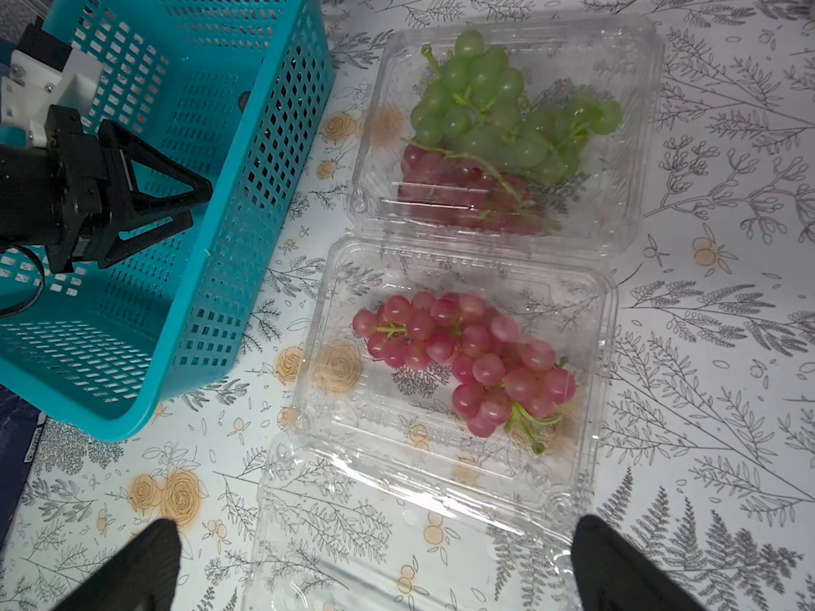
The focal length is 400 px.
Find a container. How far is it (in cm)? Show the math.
Pixel: (415, 530)
Opposite edges: (312, 322), (608, 362)
Span in pixels = sqrt((608 - 312)**2 + (362 - 322)**2) = 299 px
True span ~ 21.1 cm
Distance from the camera = focal length * true span / span in pixels = 400 * 21.1 / 299 = 28.2 cm
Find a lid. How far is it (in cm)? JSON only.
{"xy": [518, 159], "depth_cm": 24.9}
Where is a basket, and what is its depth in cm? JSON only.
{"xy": [200, 27], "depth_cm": 39.3}
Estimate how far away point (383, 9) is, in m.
0.367
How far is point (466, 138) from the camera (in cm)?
25.8
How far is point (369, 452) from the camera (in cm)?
29.4
